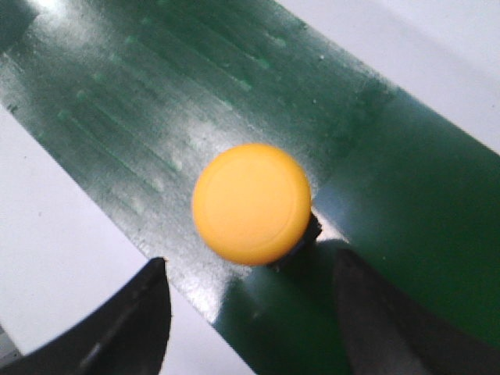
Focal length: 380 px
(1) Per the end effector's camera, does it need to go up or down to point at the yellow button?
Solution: up
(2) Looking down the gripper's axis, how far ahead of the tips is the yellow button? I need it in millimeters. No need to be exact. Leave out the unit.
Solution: 18
